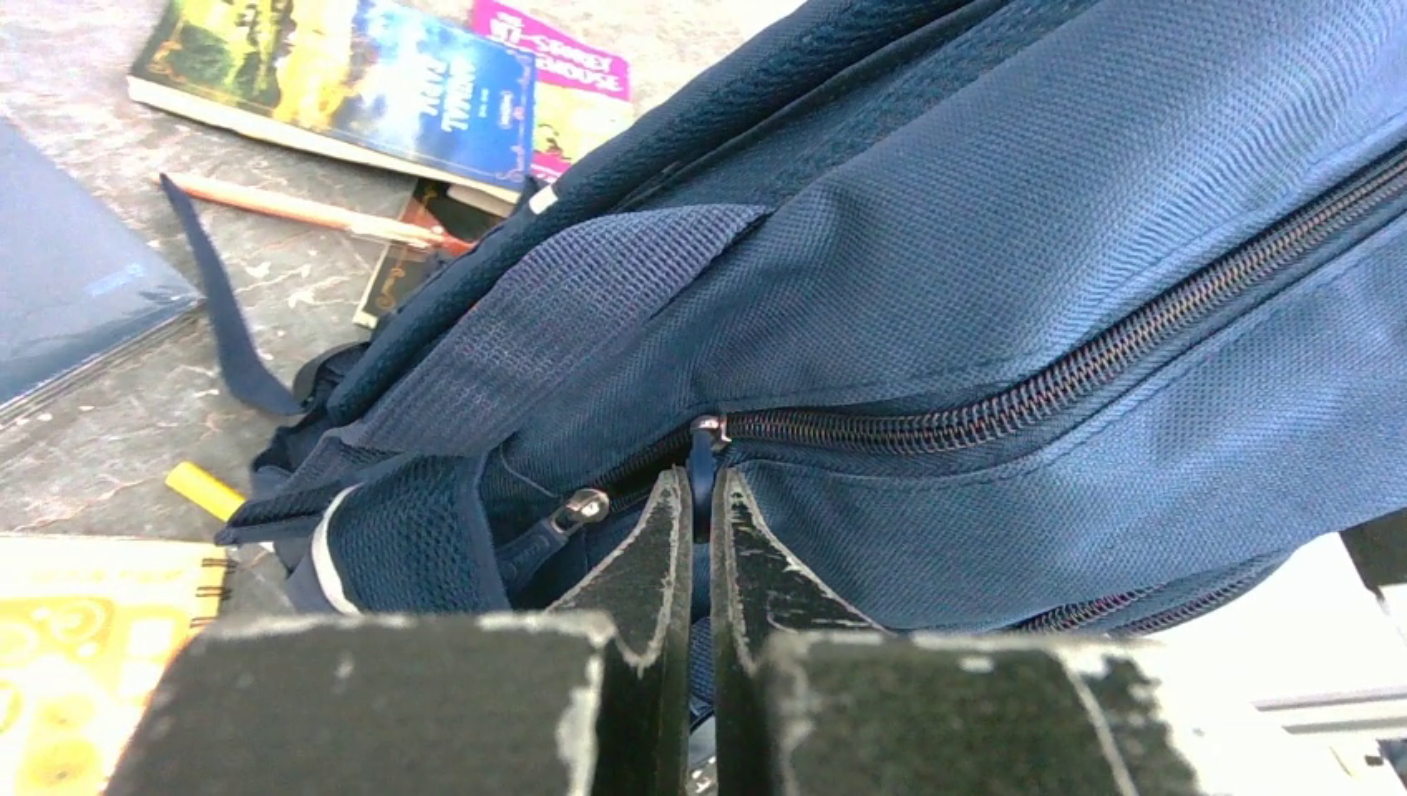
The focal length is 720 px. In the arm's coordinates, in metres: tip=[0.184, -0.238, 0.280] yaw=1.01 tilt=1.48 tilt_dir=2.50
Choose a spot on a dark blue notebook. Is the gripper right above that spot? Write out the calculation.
Dark blue notebook: at (95, 291)
Spot straight below the gripper: (361, 693)
Offset right in the picture ~ -0.154 m
Offset up in the picture ~ 0.148 m
Picture right, in the arm's axes = (cos(yaw), sin(yaw)) = (cos(1.01), sin(1.01)) = (0.532, 0.847)
Picture up, in the arm's axes = (-sin(yaw), cos(yaw)) = (-0.847, 0.532)
Move = offset right * picture right + offset up * picture up = -0.154 * (0.532, 0.847) + 0.148 * (-0.847, 0.532) = (-0.207, -0.052) m
New position = tip + move = (0.184, -0.238) + (-0.207, -0.052) = (-0.023, -0.290) m
Length of the move = sqrt((-0.207)**2 + (-0.052)**2) = 0.213 m
Lined up (within 0.02 m)? 0.213 >= 0.02, so no
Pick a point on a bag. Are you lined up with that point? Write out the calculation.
Bag: at (974, 272)
Spot straight below the gripper: (361, 693)
Offset right in the picture ~ 0.022 m
Offset up in the picture ~ 0.029 m
Picture right, in the arm's axes = (cos(yaw), sin(yaw)) = (cos(1.01), sin(1.01)) = (0.532, 0.847)
Picture up, in the arm's axes = (-sin(yaw), cos(yaw)) = (-0.847, 0.532)
Move = offset right * picture right + offset up * picture up = 0.022 * (0.532, 0.847) + 0.029 * (-0.847, 0.532) = (-0.013, 0.034) m
New position = tip + move = (0.184, -0.238) + (-0.013, 0.034) = (0.171, -0.204) m
Length of the move = sqrt((-0.013)**2 + 0.034**2) = 0.036 m
Lined up (within 0.02 m)? 0.036 >= 0.02, so no
